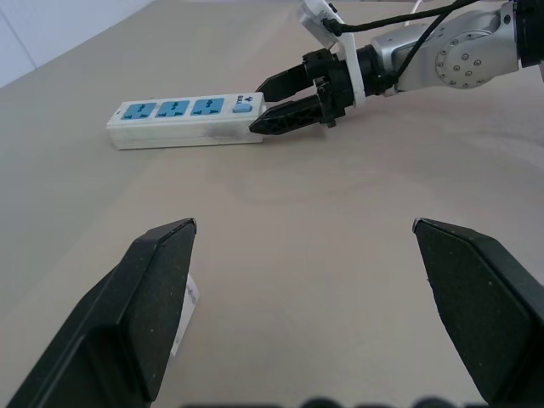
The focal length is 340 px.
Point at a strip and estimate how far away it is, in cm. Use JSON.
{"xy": [183, 121], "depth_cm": 35.3}
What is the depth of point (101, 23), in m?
0.641
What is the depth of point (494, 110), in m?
0.362
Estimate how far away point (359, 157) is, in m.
0.329
